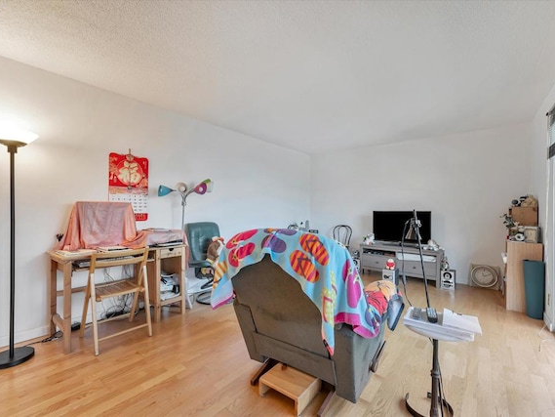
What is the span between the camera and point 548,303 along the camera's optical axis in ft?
8.94

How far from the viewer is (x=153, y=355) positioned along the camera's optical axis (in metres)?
2.16

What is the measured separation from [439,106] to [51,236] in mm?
4443

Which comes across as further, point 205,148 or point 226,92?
point 205,148

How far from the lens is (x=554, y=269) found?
102 inches

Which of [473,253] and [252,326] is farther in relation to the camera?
[473,253]

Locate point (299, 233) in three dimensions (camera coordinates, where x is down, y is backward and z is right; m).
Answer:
(0.13, -1.35, 0.11)

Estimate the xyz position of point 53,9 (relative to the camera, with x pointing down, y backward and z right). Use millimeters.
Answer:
(-1266, -1656, -1429)

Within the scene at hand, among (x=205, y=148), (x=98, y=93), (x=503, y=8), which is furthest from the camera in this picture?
(x=205, y=148)

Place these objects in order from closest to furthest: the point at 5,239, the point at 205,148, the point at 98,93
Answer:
the point at 5,239 < the point at 98,93 < the point at 205,148

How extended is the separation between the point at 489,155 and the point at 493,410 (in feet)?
12.4

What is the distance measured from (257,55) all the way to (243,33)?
272mm

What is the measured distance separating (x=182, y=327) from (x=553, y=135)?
13.7 feet

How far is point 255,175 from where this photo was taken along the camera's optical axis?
4668mm

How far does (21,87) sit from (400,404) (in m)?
3.88

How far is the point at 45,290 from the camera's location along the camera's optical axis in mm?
2481

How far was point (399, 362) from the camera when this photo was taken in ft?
6.79

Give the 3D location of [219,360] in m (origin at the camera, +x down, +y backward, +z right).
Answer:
(1.22, -2.10, -0.46)

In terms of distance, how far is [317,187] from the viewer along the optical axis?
594cm

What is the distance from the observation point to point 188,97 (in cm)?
298

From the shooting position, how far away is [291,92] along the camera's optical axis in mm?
2807

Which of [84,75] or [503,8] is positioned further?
[84,75]

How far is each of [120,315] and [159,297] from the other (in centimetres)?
39
